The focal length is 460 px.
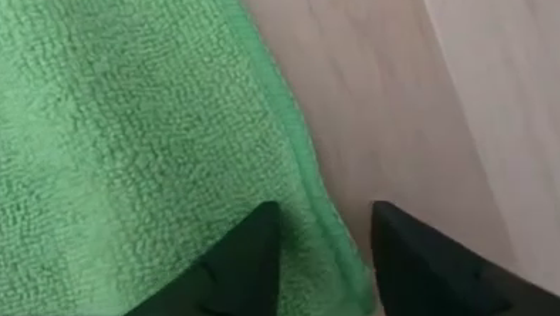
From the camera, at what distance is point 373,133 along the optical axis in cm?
11.3

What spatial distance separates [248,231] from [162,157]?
31 millimetres

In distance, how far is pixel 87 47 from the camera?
0.355 ft

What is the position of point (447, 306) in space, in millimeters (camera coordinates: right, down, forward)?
(26, 23, 71)

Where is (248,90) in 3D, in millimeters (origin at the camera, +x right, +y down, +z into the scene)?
(-8, -16, 110)

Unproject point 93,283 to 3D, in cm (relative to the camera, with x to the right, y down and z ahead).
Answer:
(-4.2, 2.8, 10.5)

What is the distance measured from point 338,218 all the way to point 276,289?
22 millimetres

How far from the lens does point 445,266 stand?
73 mm

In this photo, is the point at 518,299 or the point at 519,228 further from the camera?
the point at 519,228

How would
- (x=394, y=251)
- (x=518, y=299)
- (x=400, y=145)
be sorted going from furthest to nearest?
(x=400, y=145) > (x=394, y=251) > (x=518, y=299)

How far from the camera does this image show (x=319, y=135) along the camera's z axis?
0.372ft

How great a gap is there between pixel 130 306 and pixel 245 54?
6.4cm

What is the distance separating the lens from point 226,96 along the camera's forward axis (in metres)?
0.110

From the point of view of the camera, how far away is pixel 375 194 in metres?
0.112

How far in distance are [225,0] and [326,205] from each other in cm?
5.6

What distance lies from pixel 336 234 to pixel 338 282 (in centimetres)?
1.1

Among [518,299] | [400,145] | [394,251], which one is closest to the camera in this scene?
[518,299]

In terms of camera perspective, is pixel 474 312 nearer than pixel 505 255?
Yes

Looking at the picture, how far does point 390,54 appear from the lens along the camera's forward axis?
115 millimetres

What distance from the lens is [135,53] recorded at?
11.0 centimetres

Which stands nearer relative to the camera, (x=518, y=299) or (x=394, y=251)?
(x=518, y=299)

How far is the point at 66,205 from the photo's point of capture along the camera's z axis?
0.350ft
